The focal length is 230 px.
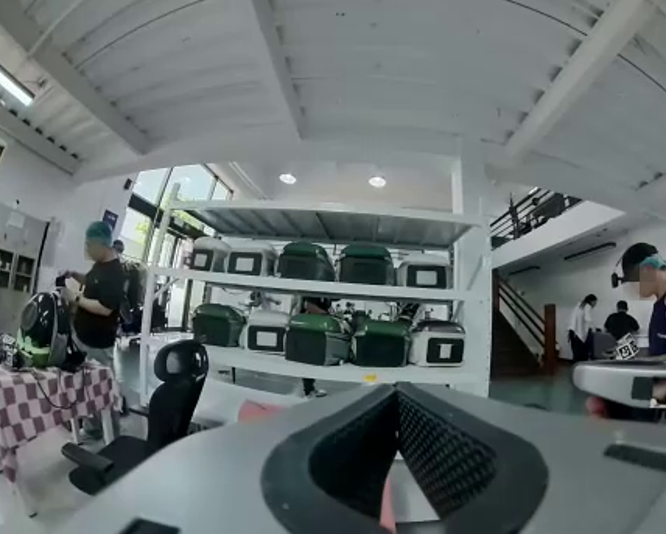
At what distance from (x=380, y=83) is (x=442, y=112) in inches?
21.07

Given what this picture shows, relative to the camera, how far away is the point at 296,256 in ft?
4.421

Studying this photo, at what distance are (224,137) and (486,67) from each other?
216.0 centimetres

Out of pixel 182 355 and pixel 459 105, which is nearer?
pixel 182 355

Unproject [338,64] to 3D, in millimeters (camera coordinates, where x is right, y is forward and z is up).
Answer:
(-27, 1246, 1304)

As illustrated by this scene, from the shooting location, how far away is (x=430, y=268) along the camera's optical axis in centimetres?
122.8

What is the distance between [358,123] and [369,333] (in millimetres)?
1652

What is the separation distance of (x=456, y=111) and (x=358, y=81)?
0.767m

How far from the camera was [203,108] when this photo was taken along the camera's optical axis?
1726mm

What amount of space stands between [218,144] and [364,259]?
5.936 ft

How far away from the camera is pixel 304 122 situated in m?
1.784

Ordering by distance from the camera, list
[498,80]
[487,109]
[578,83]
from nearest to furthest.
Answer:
[578,83] → [498,80] → [487,109]

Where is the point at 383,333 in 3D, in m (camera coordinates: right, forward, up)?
(0.250, 1.158, -0.346)

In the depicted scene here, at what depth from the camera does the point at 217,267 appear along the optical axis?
1.426 metres

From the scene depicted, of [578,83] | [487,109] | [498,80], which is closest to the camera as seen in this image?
[578,83]

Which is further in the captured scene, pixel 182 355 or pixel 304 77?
pixel 304 77

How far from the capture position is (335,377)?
1.058 meters

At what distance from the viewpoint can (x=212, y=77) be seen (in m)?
1.409

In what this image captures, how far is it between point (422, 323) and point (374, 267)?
16.56 inches

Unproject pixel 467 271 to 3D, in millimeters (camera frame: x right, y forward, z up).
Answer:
(918, 1438, -37)

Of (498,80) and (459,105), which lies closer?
(498,80)

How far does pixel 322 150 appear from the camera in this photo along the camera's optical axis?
1819 mm

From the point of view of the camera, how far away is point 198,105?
1.689 m
